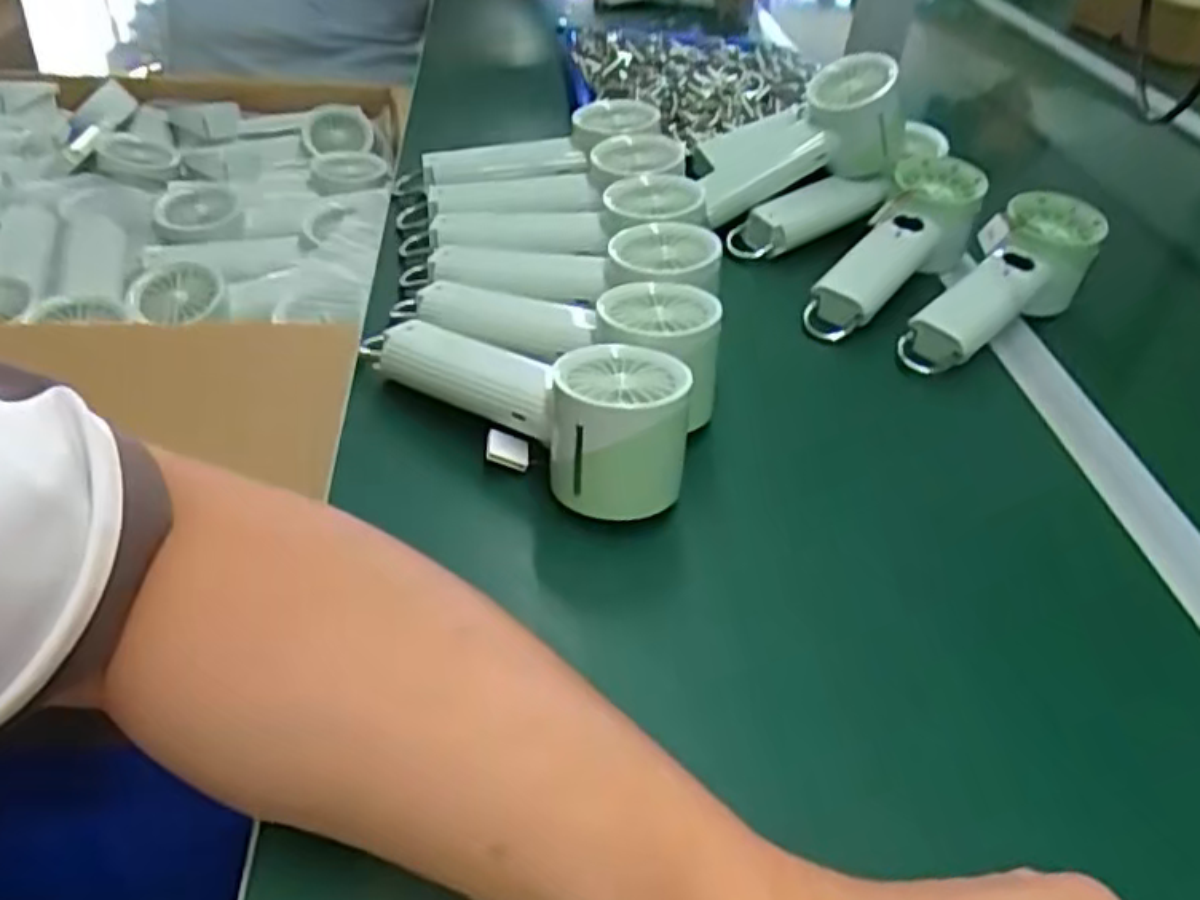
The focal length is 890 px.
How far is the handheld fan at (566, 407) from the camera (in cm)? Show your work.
Opposite edges: (360, 349), (693, 384)
Physical size: about 16.3 cm
Size in the image = sqrt((693 - 360)^2 + (384 - 349)^2) = 335 px
Distance = focal length * physical size / size in the image = 890 * 16.3 / 335 = 43.3 cm
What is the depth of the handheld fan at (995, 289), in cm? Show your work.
Opposite edges: (1079, 198), (933, 374)
Physical size: about 14.9 cm
Size in the image = sqrt((1079 - 933)^2 + (374 - 198)^2) = 229 px
Distance = focal length * physical size / size in the image = 890 * 14.9 / 229 = 57.9 cm
